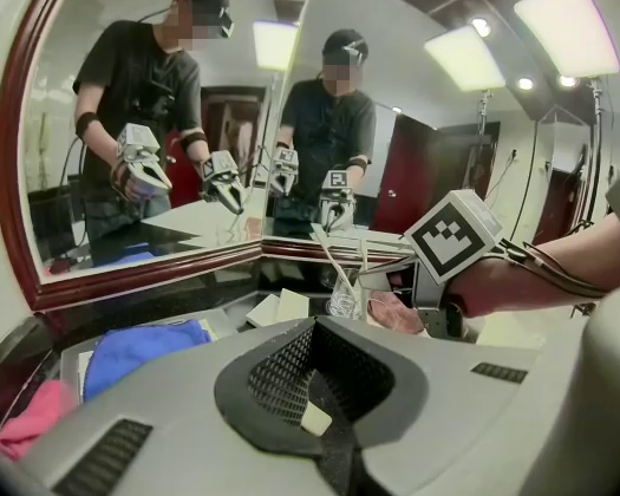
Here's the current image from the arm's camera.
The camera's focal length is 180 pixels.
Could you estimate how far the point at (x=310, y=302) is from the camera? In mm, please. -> 401
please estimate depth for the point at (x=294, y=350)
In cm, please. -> 8.7
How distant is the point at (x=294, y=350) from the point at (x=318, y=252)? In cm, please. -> 29.8
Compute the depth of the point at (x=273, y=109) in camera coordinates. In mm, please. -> 252
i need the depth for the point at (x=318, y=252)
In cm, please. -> 38.1
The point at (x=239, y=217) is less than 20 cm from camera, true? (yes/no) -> No
